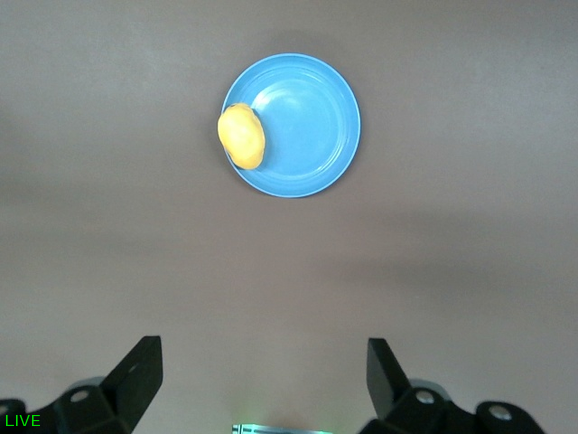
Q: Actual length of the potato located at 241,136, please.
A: Looks like 3.5 in.
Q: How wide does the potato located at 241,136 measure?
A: Close to 2.3 in.
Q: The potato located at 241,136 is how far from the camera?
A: 18.2 in.
